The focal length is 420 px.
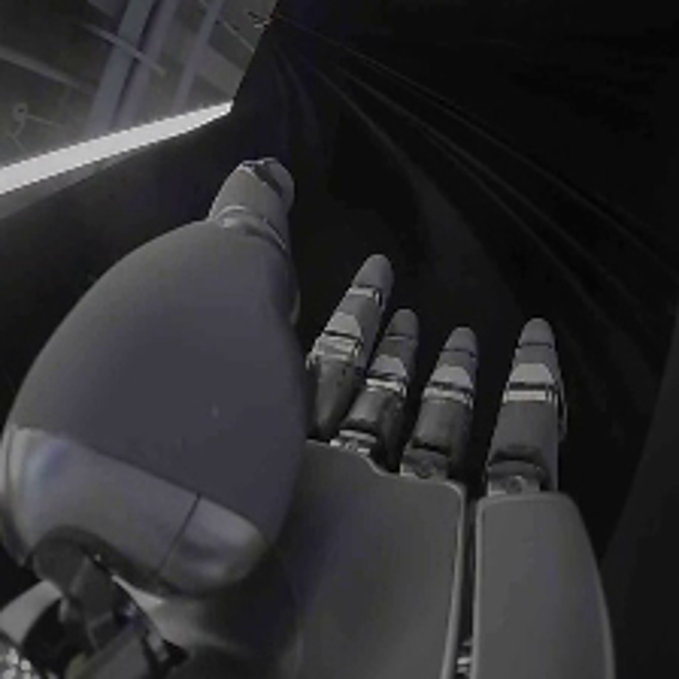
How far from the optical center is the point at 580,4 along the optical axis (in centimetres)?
84.7

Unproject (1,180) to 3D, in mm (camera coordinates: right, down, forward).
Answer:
(-1178, -385, 1051)

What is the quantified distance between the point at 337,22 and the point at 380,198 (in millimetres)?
552

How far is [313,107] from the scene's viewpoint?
1.08 m

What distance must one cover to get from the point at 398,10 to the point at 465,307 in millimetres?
775

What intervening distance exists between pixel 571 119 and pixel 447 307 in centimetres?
53.6

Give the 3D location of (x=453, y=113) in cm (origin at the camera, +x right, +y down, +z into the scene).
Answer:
(32.0, -46.0, 100.6)

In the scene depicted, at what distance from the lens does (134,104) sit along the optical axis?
1795 mm

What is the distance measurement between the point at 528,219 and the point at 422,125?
33.6 centimetres

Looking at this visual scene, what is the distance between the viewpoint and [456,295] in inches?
34.78

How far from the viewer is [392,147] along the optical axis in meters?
1.01

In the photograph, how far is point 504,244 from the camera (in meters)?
0.91

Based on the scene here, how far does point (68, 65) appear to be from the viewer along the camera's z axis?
1.57m

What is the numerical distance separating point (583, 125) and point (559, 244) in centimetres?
27.5

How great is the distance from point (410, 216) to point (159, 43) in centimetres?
163.2

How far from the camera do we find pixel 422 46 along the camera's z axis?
1.06 m

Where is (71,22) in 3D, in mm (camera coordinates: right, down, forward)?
(-1332, -1228, 1456)

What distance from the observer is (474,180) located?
3.142 feet
